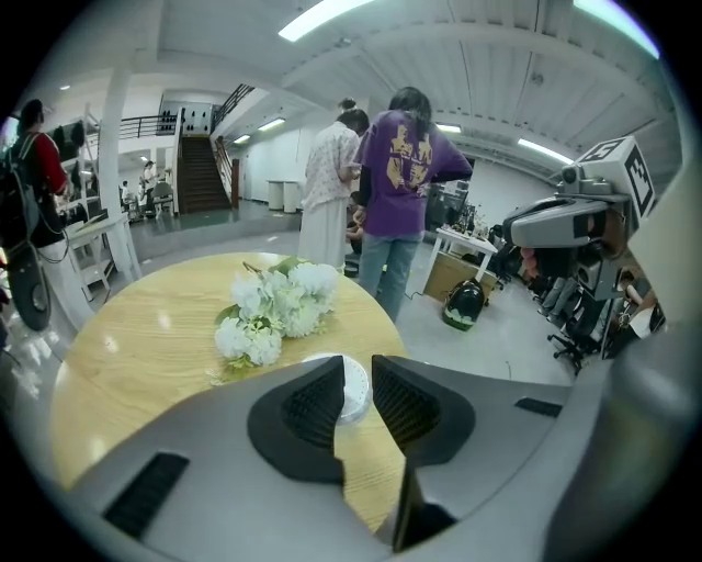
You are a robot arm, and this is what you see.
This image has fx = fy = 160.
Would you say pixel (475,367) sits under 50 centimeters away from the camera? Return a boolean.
False

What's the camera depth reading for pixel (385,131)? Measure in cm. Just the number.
60.9

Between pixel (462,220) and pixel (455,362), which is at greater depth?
pixel (462,220)

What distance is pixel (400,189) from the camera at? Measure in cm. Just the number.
75.7

